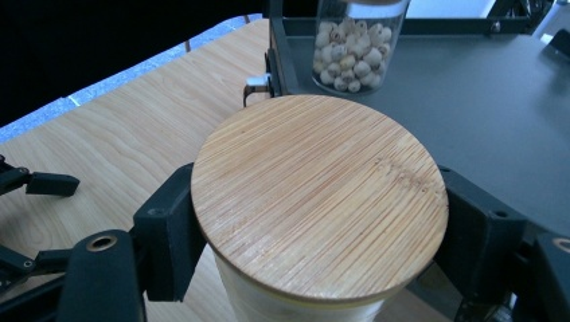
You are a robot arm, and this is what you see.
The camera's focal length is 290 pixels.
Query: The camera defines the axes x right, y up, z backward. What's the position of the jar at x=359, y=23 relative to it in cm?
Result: (5.0, 9.2, -19.4)
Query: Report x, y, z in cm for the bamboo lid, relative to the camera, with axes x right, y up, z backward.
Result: (0.7, -0.8, -6.1)
